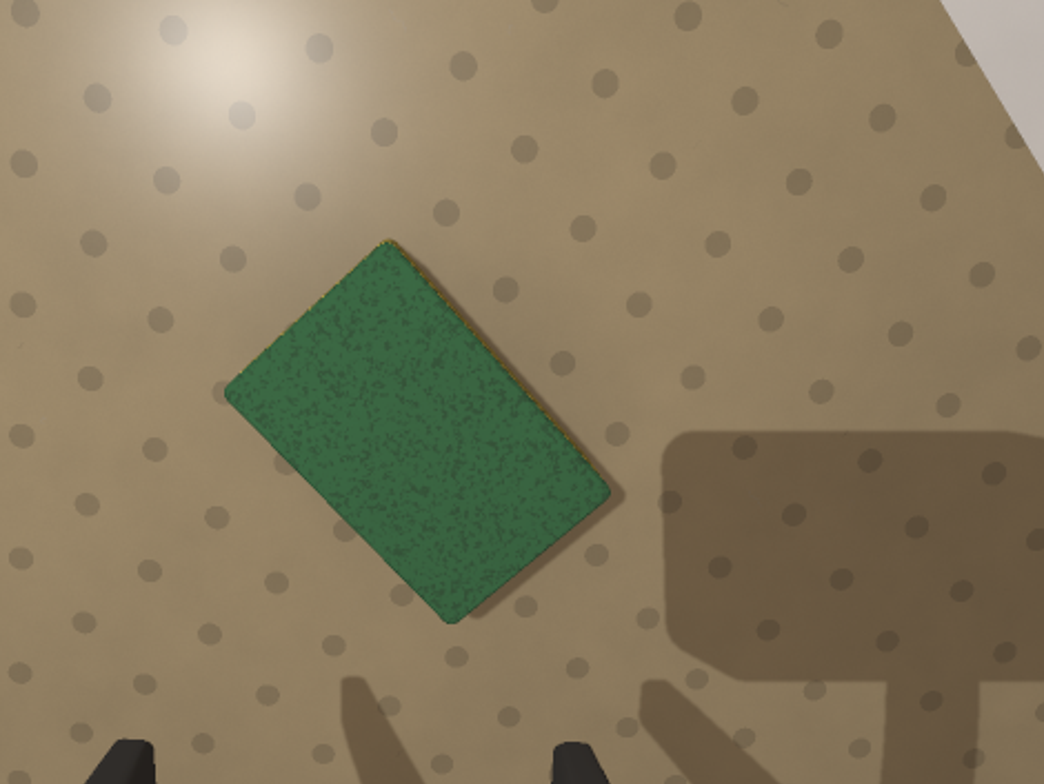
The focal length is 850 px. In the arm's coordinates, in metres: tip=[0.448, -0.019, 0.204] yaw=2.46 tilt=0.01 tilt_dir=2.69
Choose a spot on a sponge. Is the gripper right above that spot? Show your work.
Sponge: pixel (418, 434)
Spot straight below the gripper: (377, 526)
Error right in the picture ≈ 0.013 m
Error up in the picture ≈ 0.041 m
Picture right, in the arm's axes = (cos(yaw), sin(yaw)) = (cos(2.46), sin(2.46)) = (-0.777, 0.630)
Picture up, in the arm's axes = (-sin(yaw), cos(yaw)) = (-0.630, -0.777)
Move = error right × picture right + error up × picture up = 0.013 × (-0.777, 0.630) + 0.041 × (-0.630, -0.777) = (-0.036, -0.024) m
New position = tip + move = (0.448, -0.019) + (-0.036, -0.024) = (0.412, -0.043) m
Distance to move = √((-0.036)² + (-0.024)²) = 0.043 m
Lined up (within 0.02 m)? 0.043 ≥ 0.02, so no
